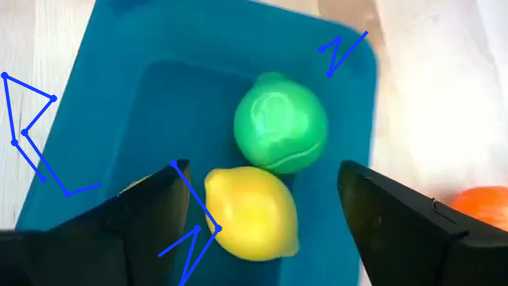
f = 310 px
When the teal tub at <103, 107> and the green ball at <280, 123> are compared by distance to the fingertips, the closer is the green ball.
